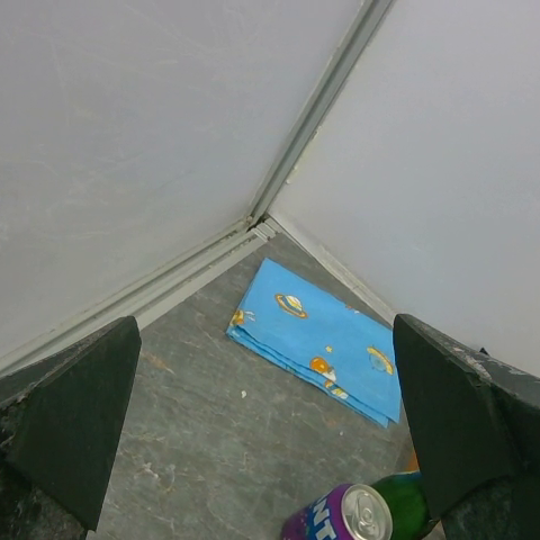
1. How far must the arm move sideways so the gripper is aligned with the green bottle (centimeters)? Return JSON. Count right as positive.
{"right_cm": 13.2}
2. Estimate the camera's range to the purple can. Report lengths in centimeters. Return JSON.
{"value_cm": 38.8}
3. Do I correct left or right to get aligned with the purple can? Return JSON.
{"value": "right"}
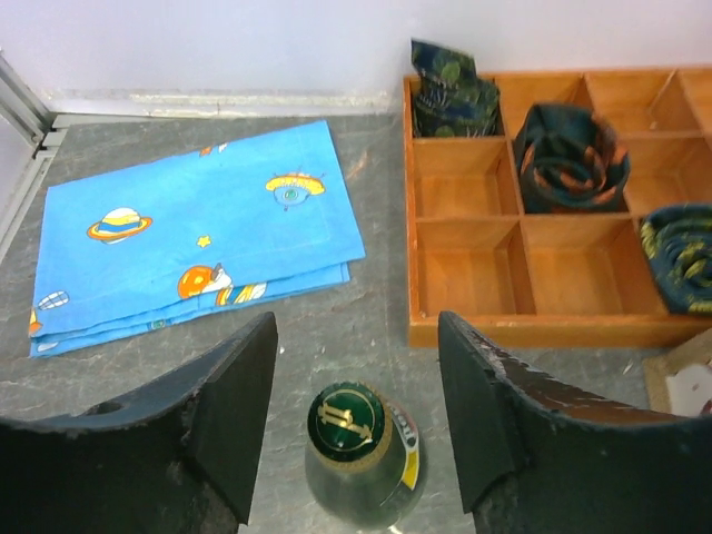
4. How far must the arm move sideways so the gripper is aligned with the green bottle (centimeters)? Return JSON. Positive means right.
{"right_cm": 0.3}
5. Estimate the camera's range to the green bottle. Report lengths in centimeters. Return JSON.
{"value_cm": 13.6}
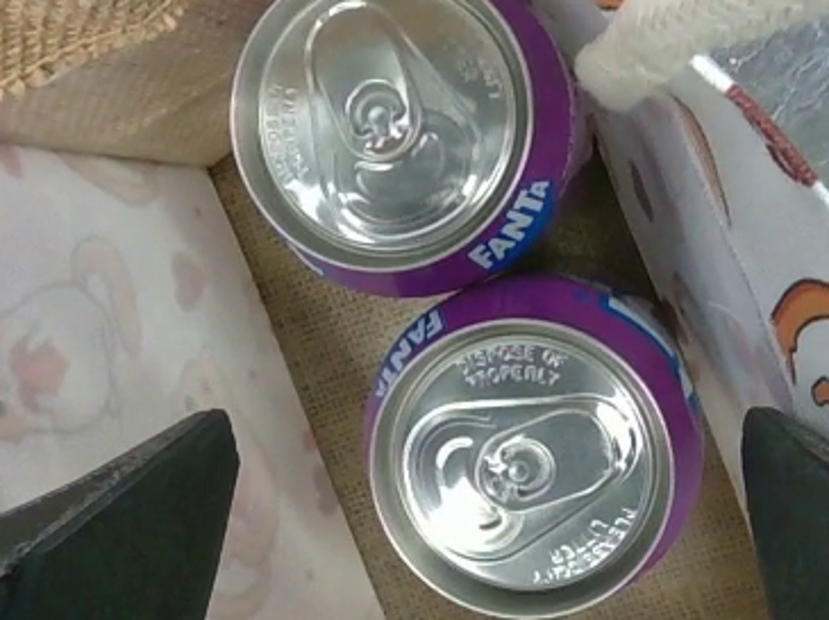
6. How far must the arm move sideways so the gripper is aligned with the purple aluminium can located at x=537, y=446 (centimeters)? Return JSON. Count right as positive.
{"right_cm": 0.9}
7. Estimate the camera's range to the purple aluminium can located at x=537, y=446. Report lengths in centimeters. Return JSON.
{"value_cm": 15.5}
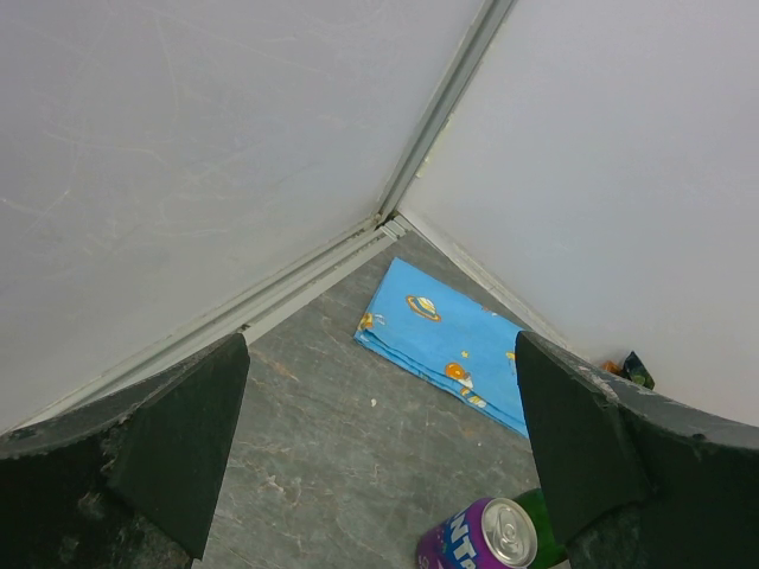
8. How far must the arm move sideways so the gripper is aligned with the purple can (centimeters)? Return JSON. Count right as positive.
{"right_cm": 8.5}
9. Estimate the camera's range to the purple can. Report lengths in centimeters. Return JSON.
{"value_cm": 36.9}
